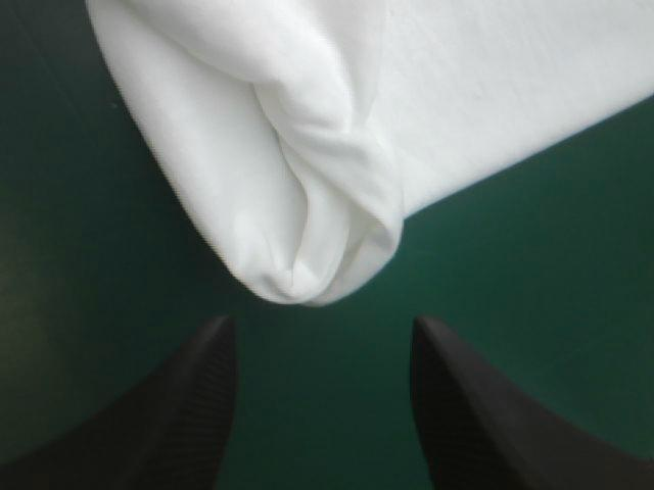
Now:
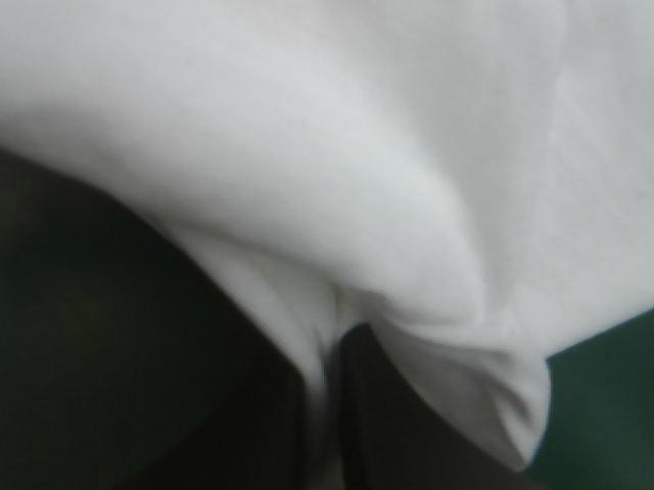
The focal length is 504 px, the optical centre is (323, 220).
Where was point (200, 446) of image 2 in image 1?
on the gripper
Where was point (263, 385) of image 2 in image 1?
on the gripper
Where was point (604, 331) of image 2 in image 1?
[465, 193]
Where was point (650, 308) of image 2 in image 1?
[492, 178]
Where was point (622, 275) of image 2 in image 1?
[473, 153]
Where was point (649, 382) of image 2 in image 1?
[499, 236]
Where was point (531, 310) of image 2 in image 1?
[418, 174]
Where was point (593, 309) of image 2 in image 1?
[456, 176]
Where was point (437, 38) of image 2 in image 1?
out of view
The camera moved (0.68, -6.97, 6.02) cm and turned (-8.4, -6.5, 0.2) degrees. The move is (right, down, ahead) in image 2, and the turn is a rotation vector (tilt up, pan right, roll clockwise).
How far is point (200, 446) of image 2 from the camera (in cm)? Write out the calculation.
Match in image 1: it moves with the camera, so can't triangulate
Estimated depth: about 6.8 cm
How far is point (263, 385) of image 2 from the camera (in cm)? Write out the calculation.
Match in image 1: it moves with the camera, so can't triangulate
Estimated depth: about 8.5 cm
